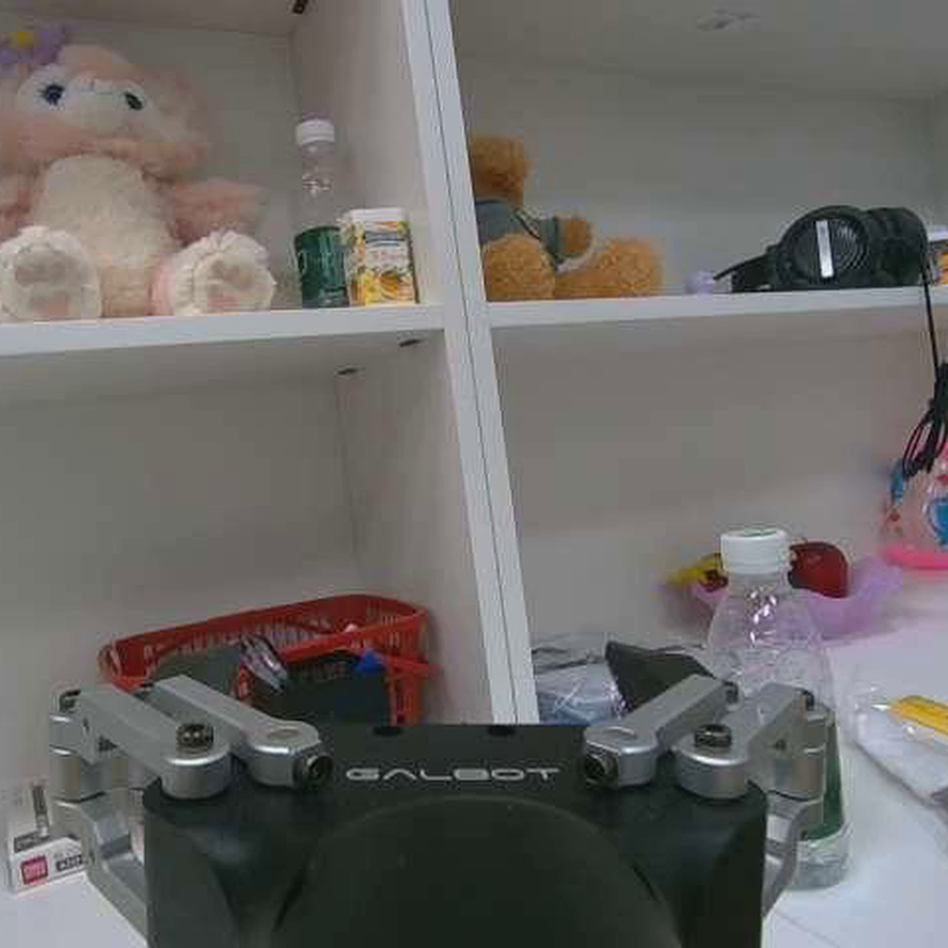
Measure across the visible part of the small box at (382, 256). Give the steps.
Physical span ≈ 5.2 cm
Opposite edges: (344, 261), (412, 253)
Span in the image = √((412 - 344)² + (261 - 253)²) = 68 px
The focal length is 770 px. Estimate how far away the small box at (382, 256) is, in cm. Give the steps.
Depth = focal length · physical span / span in the image = 770 · 5.2 / 68 = 58.9 cm
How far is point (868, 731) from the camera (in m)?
0.51
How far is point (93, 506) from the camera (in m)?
0.68
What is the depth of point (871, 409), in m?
1.09
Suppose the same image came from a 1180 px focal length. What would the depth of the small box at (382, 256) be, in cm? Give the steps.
Depth = focal length · physical span / span in the image = 1180 · 5.2 / 68 = 90.2 cm
